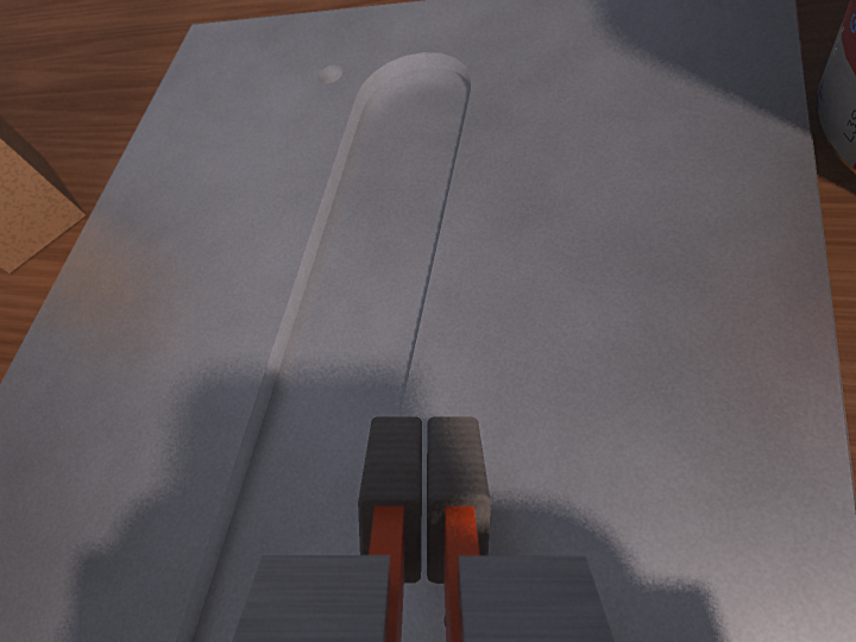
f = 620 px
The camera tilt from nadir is 32 deg.
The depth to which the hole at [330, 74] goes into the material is 3 mm.
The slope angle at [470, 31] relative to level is 0 deg.
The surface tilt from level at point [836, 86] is 90 deg.
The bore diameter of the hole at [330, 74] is 8 mm.
